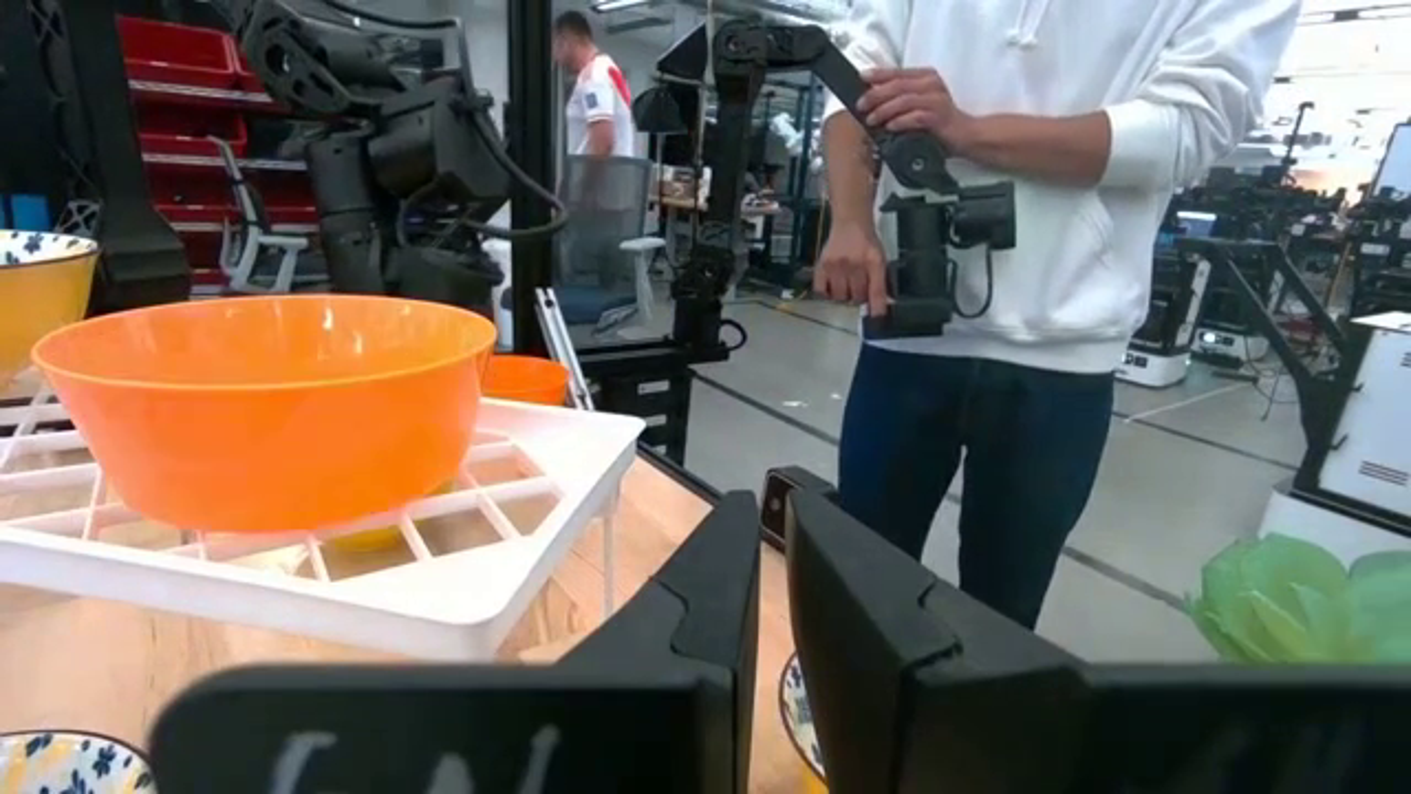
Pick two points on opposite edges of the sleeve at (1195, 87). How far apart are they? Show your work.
True span ≈ 10.5 cm
Opposite edges: (1161, 58), (1247, 133)
Span in the image = √((1247 - 1161)² + (133 - 58)²) = 114 px
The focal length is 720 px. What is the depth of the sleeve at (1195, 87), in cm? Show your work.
Depth = focal length × true span / span in the image = 720 × 10.5 / 114 = 66.3 cm
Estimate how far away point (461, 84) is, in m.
0.455
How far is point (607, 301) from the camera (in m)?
3.045
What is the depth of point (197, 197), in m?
3.444
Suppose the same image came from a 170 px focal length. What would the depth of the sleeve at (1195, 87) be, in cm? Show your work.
Depth = focal length × true span / span in the image = 170 × 10.5 / 114 = 15.7 cm
